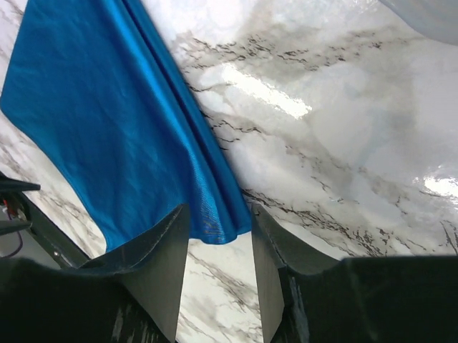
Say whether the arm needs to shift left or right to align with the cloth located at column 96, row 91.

Pretty sure it's left.

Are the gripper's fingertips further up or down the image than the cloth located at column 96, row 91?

In the image, the gripper's fingertips appear further down.

